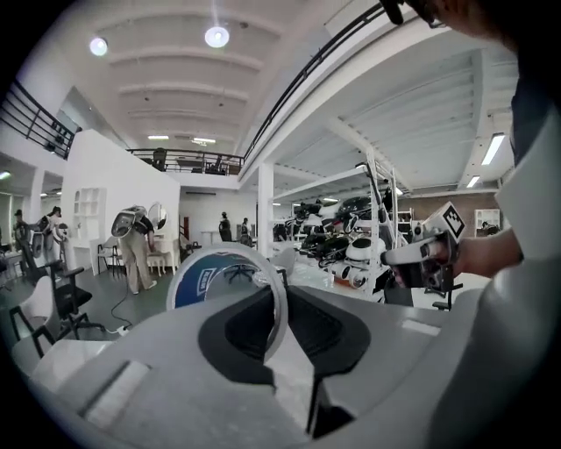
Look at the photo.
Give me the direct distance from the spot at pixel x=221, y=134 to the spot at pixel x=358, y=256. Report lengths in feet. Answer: 28.4
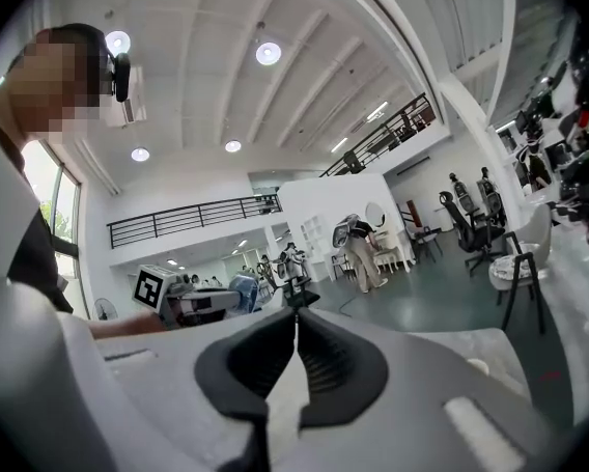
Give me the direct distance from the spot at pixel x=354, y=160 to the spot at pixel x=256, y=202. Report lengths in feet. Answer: 13.4
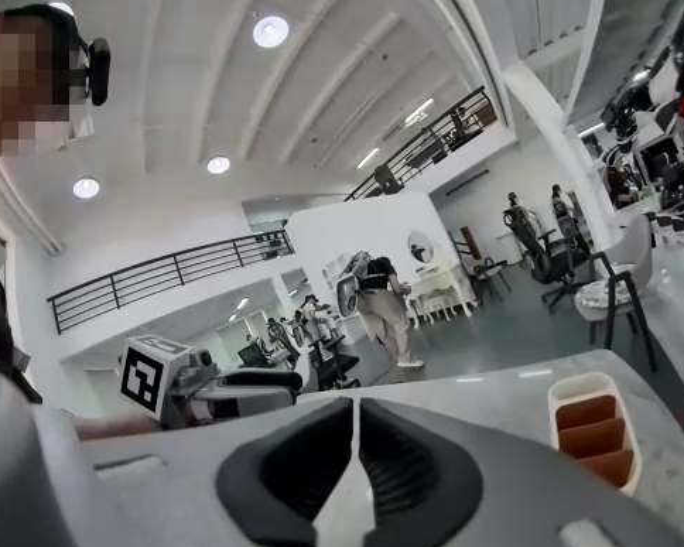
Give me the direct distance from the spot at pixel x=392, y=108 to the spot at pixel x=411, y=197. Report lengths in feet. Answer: 17.3
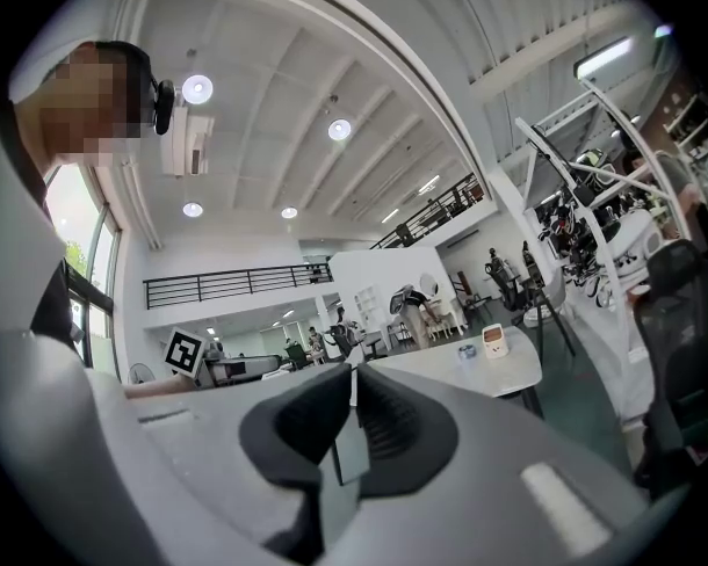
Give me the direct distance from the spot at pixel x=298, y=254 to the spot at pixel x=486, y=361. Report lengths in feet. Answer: 22.1
